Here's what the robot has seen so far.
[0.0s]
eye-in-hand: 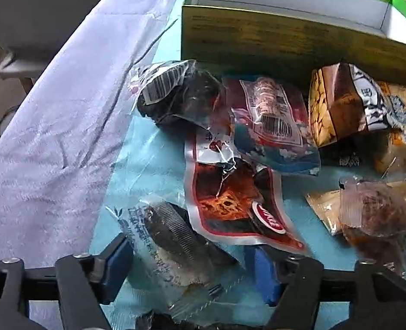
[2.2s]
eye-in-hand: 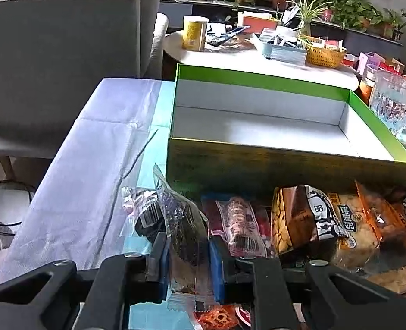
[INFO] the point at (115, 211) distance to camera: 294 mm.
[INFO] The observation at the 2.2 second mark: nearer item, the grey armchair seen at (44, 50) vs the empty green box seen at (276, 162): The empty green box.
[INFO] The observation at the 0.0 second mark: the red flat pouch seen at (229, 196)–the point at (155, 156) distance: 63 mm.
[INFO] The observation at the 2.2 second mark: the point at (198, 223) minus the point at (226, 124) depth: -311 mm.
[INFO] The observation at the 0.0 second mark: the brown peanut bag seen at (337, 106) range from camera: 200 mm.
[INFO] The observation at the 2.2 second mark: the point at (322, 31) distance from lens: 2499 mm.
